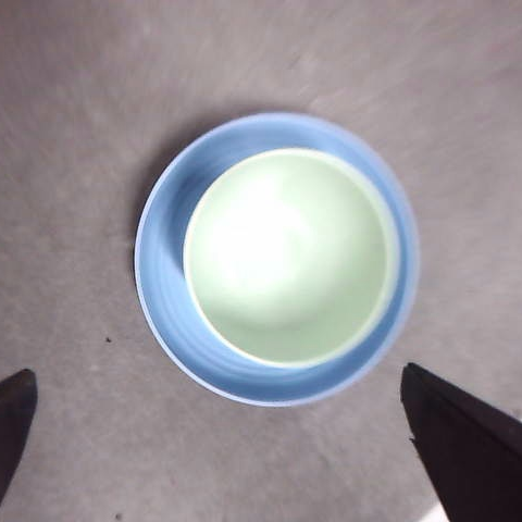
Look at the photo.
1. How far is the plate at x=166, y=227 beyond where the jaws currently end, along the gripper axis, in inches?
8.7 inches
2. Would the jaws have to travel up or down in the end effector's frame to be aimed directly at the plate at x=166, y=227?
Down
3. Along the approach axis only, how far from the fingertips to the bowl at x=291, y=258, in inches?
9.3 inches
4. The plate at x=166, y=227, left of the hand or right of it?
Left
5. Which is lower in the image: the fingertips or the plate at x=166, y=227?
The fingertips
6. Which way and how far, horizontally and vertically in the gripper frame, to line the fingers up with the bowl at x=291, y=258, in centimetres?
Right by 5.1 centimetres / down by 5.4 centimetres
